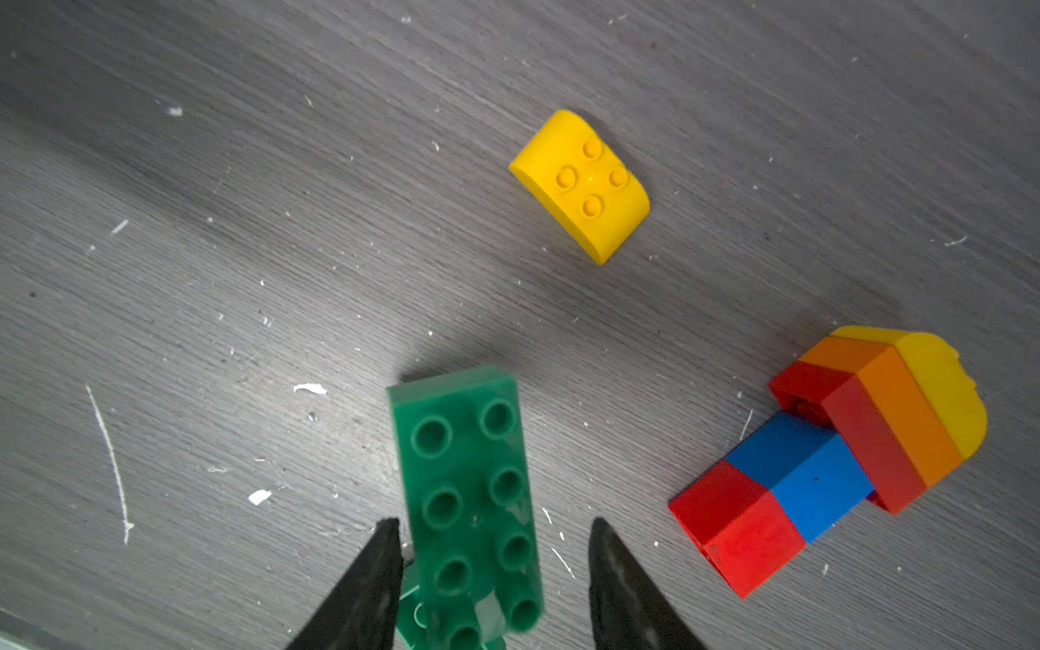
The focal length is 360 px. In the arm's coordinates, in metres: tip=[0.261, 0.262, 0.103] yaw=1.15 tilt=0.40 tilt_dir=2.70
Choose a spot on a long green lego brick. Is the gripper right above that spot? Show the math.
Long green lego brick: pixel (471, 587)
Going straight down, the gripper lands at: (505, 535)
Gap right in the picture ~ -0.009 m
Gap up in the picture ~ -0.010 m
Picture right, in the arm's axes = (cos(yaw), sin(yaw)) = (cos(1.15), sin(1.15)) = (0.408, 0.913)
Picture up, in the arm's axes = (-sin(yaw), cos(yaw)) = (-0.913, 0.408)
Move = gap right * picture right + gap up * picture up = -0.009 * (0.408, 0.913) + (-0.010) * (-0.913, 0.408) = (0.005, -0.012) m
Goal = tip + move = (0.261, 0.262) + (0.005, -0.012) = (0.266, 0.250) m
Length of the move = sqrt(0.005**2 + (-0.012)**2) = 0.013 m
Lined up (within 0.02 m)? 0.013 < 0.02, so yes
